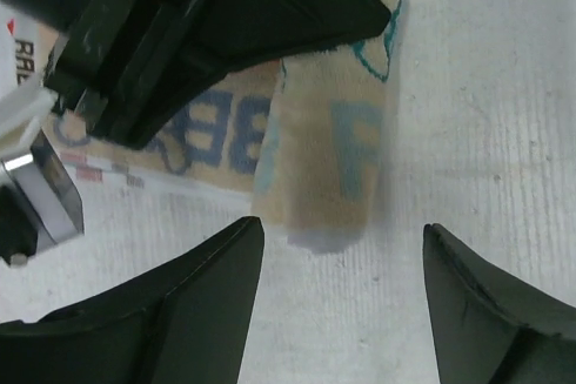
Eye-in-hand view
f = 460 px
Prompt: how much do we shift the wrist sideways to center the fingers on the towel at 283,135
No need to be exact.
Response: For the towel at 283,135: 0.03 metres to the left.

